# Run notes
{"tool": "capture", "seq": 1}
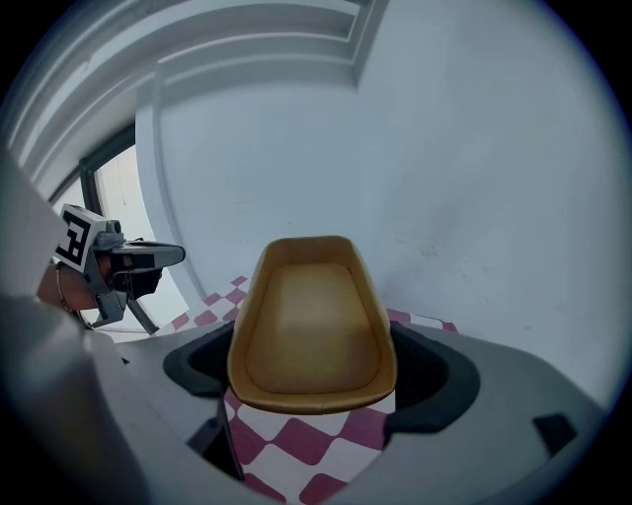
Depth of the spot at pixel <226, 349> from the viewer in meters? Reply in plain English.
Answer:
From where the picture was taken, the spot at pixel <226, 349> is about 0.076 metres away.
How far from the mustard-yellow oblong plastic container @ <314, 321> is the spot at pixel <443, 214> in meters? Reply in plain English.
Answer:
The Euclidean distance from the spot at pixel <443, 214> to the mustard-yellow oblong plastic container @ <314, 321> measures 0.443 metres.
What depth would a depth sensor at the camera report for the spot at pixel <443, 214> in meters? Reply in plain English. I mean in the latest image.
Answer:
The scene depth at the spot at pixel <443, 214> is 0.334 metres.
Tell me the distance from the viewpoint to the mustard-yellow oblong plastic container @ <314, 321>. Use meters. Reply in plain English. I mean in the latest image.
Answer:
Relative to the camera, the mustard-yellow oblong plastic container @ <314, 321> sits at a depth of 0.128 metres.
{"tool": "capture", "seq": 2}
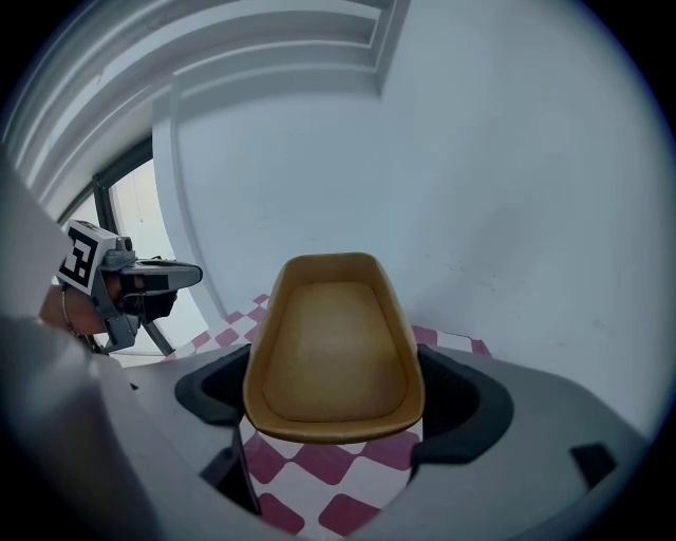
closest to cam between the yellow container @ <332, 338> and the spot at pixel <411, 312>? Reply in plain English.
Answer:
Looking at the yellow container @ <332, 338> and the spot at pixel <411, 312>, what sits nearer the lens is the yellow container @ <332, 338>.
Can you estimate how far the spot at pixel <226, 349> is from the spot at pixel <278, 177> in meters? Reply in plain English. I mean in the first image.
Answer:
The vector from the spot at pixel <278, 177> to the spot at pixel <226, 349> has a length of 0.649 metres.
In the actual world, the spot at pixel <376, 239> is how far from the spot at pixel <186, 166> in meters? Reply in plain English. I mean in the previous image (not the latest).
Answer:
Between the spot at pixel <376, 239> and the spot at pixel <186, 166>, the distance is 0.915 metres.
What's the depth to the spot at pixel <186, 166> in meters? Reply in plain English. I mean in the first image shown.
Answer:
From the lens, the spot at pixel <186, 166> is about 0.466 metres away.
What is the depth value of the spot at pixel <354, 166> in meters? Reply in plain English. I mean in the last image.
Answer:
The distance from the camera to the spot at pixel <354, 166> is 0.631 metres.
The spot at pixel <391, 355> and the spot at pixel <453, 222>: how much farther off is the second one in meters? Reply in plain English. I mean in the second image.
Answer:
The depth gap between the spot at pixel <391, 355> and the farther spot at pixel <453, 222> is 0.289 metres.
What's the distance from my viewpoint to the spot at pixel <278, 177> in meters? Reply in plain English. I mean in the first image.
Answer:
The spot at pixel <278, 177> appears at a camera distance of 0.596 metres.
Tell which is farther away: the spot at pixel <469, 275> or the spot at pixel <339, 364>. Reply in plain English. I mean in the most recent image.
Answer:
Given the spot at pixel <469, 275> and the spot at pixel <339, 364>, the farther one from the lens is the spot at pixel <469, 275>.
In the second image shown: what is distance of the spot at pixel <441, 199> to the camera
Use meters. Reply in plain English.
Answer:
The depth of the spot at pixel <441, 199> is 0.421 metres.
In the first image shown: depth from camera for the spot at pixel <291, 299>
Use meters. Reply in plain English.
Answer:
From the lens, the spot at pixel <291, 299> is about 0.142 metres away.
